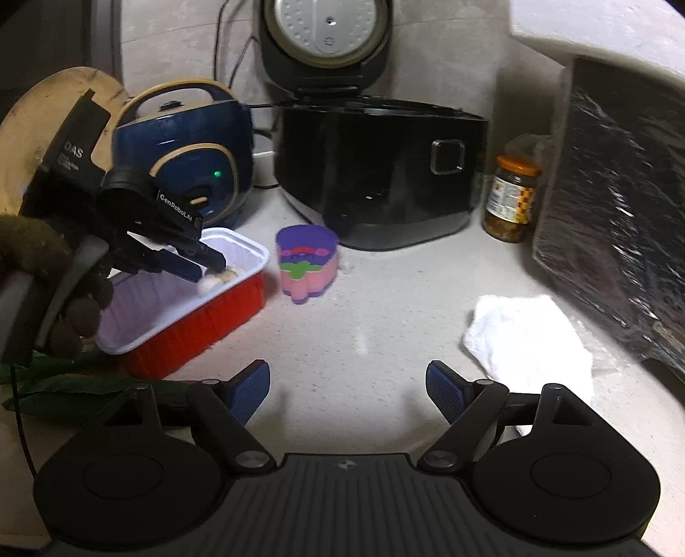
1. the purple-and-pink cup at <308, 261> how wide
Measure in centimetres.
6.3 centimetres wide.
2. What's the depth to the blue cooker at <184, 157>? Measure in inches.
Approximately 12.5 inches.
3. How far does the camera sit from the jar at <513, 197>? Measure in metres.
0.378 metres or so.
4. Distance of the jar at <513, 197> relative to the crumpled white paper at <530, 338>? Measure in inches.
roughly 9.3 inches
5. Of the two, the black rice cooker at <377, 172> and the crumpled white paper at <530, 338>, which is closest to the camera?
Pretty sure it's the crumpled white paper.
